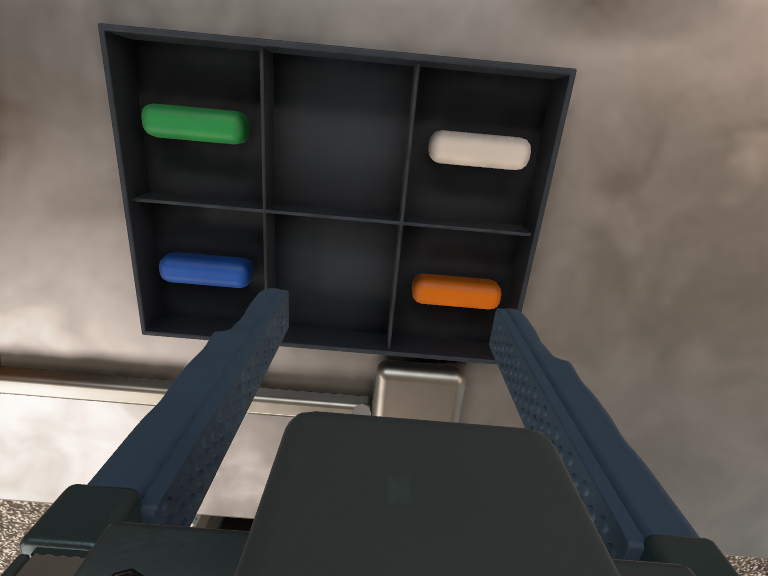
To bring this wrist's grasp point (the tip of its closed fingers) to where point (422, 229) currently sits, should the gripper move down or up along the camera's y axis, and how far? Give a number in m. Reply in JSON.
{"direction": "up", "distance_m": 0.046}

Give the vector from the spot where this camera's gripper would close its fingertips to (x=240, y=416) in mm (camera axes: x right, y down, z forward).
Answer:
(-41, 23, -55)

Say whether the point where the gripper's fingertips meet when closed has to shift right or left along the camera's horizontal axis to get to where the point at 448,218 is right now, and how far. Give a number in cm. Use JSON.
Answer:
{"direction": "right", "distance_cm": 3.4}

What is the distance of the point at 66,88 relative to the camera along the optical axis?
8.84 inches

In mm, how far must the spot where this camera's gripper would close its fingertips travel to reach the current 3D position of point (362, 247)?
91

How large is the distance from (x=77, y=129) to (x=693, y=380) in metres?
0.410

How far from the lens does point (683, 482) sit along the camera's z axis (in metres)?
0.319

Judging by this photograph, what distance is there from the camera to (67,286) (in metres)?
0.267

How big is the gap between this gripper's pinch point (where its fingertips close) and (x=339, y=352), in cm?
12.2

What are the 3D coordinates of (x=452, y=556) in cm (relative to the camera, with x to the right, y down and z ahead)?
(0.5, 2.2, 3.4)

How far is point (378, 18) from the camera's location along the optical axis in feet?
0.690

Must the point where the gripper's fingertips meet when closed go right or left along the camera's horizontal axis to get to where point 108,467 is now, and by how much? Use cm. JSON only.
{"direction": "left", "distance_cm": 5.4}

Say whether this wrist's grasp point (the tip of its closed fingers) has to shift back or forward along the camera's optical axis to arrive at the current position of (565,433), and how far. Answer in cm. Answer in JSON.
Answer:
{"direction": "back", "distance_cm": 6.9}

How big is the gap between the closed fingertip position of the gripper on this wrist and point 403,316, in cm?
9.9

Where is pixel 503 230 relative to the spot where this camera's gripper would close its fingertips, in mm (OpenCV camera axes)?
(61, -43, 58)

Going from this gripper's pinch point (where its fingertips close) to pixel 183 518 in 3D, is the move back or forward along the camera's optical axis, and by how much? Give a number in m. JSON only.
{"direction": "back", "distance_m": 0.087}

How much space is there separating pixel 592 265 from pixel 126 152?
10.53 inches

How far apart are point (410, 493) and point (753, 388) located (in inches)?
13.96

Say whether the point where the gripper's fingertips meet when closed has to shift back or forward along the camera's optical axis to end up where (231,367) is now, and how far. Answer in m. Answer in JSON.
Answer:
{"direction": "back", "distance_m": 0.056}

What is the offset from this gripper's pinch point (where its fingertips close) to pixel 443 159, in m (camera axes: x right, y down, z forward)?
(0.028, -0.077, 0.047)
